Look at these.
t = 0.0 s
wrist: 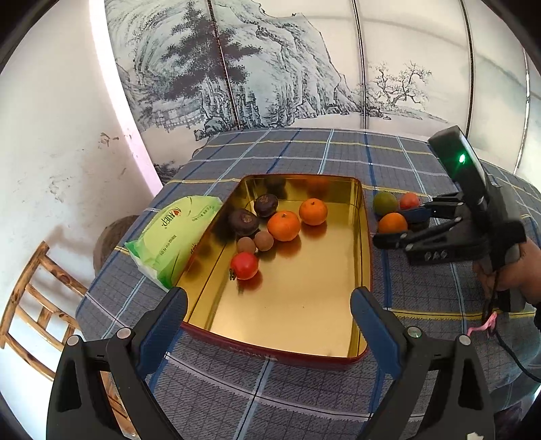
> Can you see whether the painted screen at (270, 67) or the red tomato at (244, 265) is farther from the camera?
painted screen
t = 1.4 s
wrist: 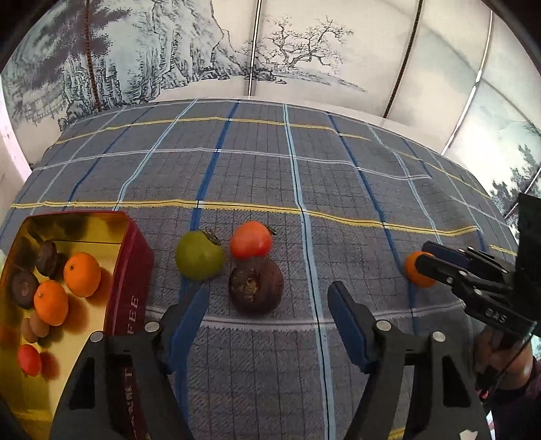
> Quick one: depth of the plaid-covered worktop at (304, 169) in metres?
0.262
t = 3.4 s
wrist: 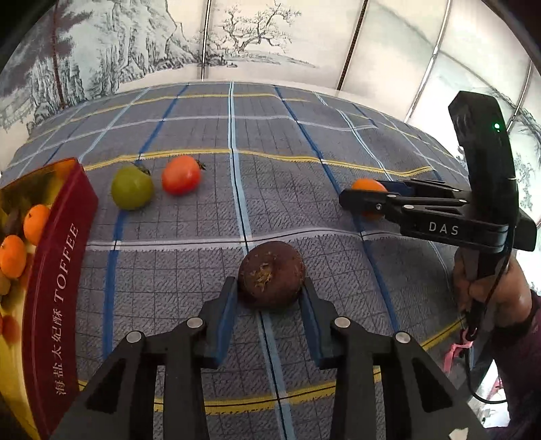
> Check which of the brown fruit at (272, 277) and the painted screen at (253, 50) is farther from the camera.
painted screen
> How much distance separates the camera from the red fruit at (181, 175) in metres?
0.151
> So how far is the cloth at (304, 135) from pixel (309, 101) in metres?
0.186
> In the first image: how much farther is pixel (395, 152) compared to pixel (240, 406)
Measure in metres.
0.291
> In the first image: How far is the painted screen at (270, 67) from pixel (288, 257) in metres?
0.683
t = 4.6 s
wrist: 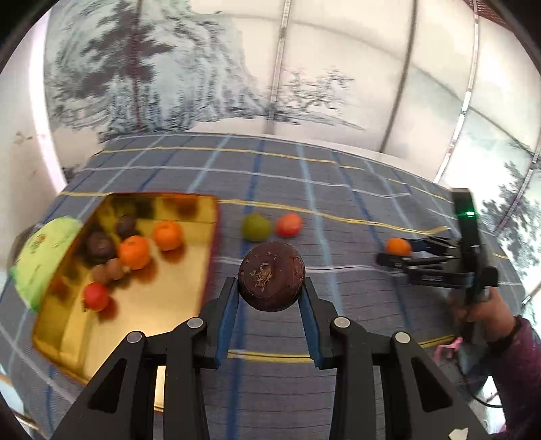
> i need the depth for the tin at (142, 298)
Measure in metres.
0.189
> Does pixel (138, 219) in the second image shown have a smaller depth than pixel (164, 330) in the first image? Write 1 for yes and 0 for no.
0
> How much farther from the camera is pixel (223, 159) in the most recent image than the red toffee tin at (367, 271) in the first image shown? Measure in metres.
0.265
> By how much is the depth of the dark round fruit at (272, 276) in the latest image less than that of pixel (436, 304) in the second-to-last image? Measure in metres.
0.036
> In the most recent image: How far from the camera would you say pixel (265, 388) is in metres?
0.146
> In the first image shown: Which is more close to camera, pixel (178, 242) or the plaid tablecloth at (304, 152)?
pixel (178, 242)
